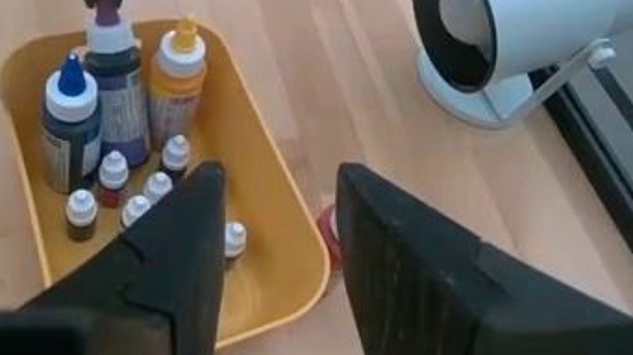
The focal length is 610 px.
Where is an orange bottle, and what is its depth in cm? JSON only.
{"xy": [180, 60], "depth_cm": 36.2}
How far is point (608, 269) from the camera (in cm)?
44.4
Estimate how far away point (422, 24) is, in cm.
48.6
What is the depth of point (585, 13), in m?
0.405
